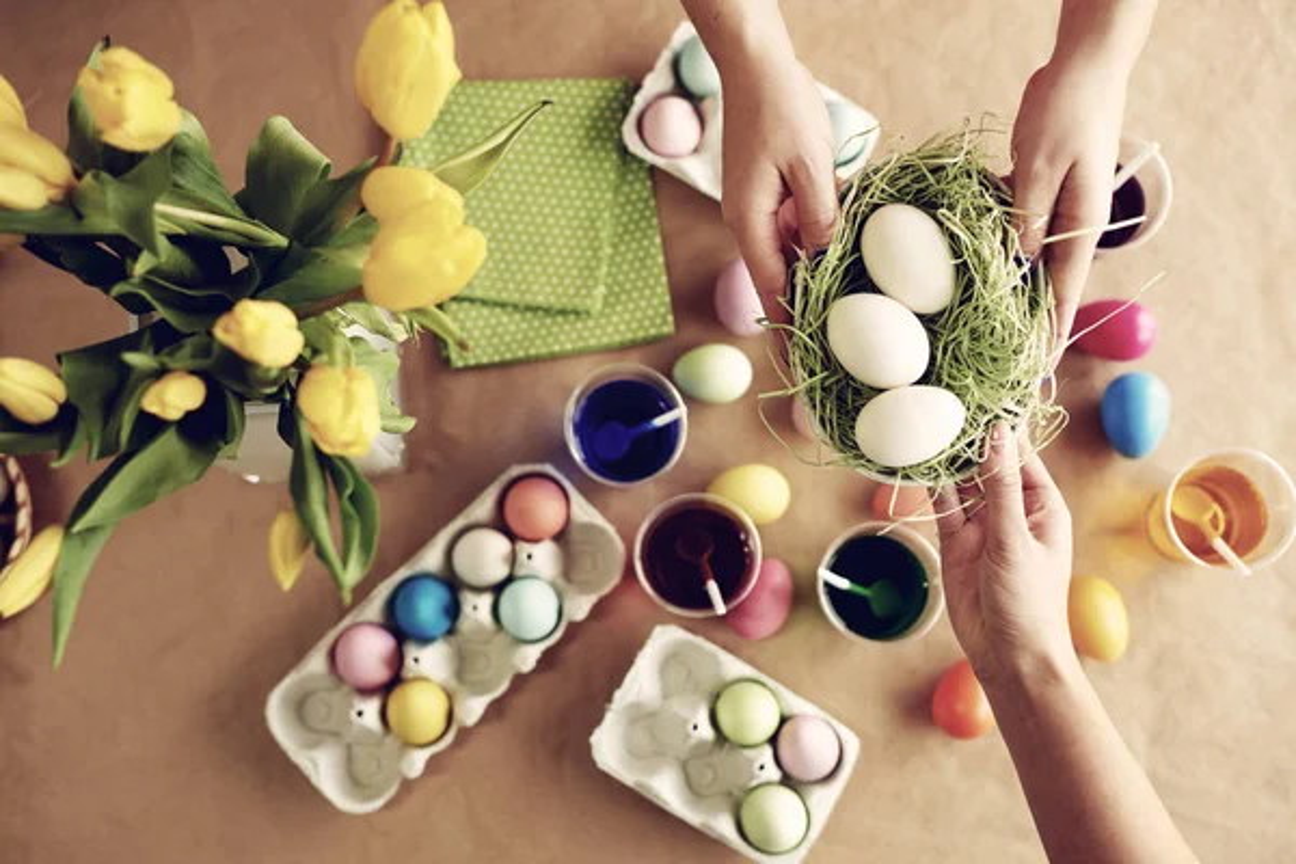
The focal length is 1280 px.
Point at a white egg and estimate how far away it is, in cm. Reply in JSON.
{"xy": [908, 258], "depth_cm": 59.4}
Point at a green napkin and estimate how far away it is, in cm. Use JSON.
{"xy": [538, 186], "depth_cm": 80.4}
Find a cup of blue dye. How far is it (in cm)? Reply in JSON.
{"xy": [625, 424], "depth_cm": 77.3}
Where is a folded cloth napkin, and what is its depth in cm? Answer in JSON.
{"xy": [530, 225], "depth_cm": 80.1}
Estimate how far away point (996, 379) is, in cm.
60.5
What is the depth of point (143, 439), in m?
0.49
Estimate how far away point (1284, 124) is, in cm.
82.8
